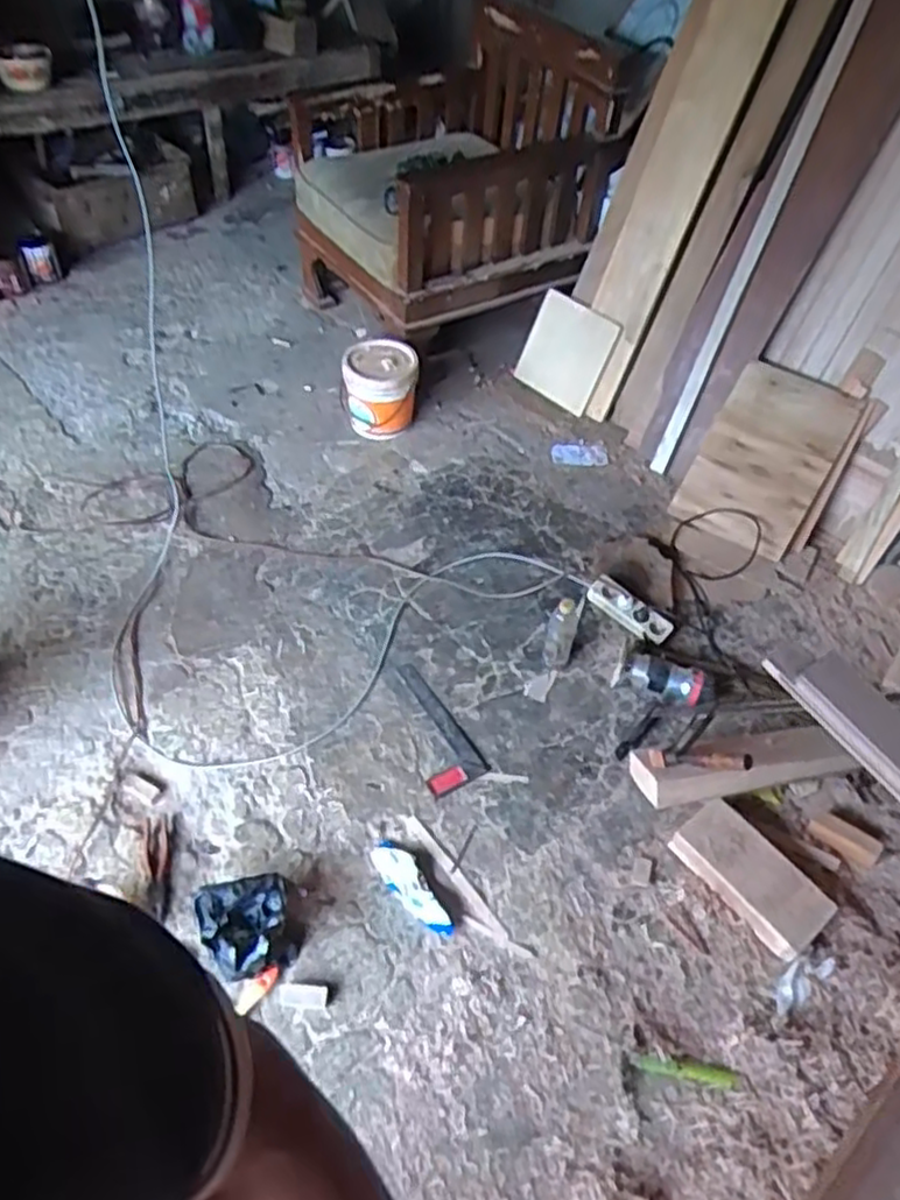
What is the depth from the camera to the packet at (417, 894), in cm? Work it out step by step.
Edge pixels: (386, 840), (441, 936)
Real span across the view ≈ 19.2 cm
Apparent span = √((441 − 386)² + (936 − 840)²) = 111 px
Focal length ≈ 800 px
Distance from the camera = focal length × real span / apparent span = 800 × 19.2 / 111 = 138.4 cm
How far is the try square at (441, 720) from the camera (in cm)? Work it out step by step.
Edge pixels: (398, 667), (474, 781)
Real span across the view ≈ 27.6 cm
Apparent span = √((474 − 398)² + (781 − 667)²) = 137 px
Distance from the camera = focal length × real span / apparent span = 800 × 27.6 / 137 = 161.2 cm
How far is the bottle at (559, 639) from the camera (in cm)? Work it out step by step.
Edge pixels: (567, 598), (553, 671)
Real span across the view ≈ 15.5 cm
Apparent span = √((567 − 553)² + (671 − 598)²) = 74 px
Distance from the camera = focal length × real span / apparent span = 800 × 15.5 / 74 = 167.6 cm
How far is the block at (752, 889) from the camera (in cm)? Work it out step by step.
Edge pixels: (692, 815), (815, 938)
Real span across the view ≈ 30.5 cm
Apparent span = √((815 − 692)² + (938 − 815)²) = 174 px
Distance from the camera = focal length × real span / apparent span = 800 × 30.5 / 174 = 140.2 cm
